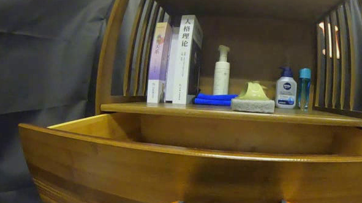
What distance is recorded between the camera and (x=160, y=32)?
1.653 feet

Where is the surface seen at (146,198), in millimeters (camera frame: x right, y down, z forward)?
(-33, 88, 147)

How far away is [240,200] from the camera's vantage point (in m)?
0.126

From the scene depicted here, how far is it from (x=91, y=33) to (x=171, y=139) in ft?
2.733

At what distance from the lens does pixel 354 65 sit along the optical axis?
32.5 centimetres

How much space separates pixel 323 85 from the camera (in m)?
0.521

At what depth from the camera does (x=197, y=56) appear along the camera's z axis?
59.1 cm

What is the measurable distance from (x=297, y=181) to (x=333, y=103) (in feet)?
1.478

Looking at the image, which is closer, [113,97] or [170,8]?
[113,97]

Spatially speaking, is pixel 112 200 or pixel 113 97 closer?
pixel 112 200

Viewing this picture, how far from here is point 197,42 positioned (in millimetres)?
575

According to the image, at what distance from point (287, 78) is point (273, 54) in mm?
149

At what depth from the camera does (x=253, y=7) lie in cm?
55.6

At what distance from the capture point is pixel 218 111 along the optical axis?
0.326 m

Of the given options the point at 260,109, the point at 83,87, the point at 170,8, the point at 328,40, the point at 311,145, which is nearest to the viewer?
the point at 260,109

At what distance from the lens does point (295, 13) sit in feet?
1.722

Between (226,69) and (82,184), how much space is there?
49.7 centimetres

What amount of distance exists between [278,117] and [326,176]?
0.642 feet

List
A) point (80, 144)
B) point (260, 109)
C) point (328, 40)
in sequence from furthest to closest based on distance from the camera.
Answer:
point (328, 40) > point (260, 109) > point (80, 144)

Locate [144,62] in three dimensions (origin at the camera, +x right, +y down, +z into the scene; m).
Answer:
(-0.107, -0.125, 0.552)

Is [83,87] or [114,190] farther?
[83,87]

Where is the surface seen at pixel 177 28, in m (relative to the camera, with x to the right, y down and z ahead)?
(-0.024, -0.240, 0.547)

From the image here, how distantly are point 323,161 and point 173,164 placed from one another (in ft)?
0.358
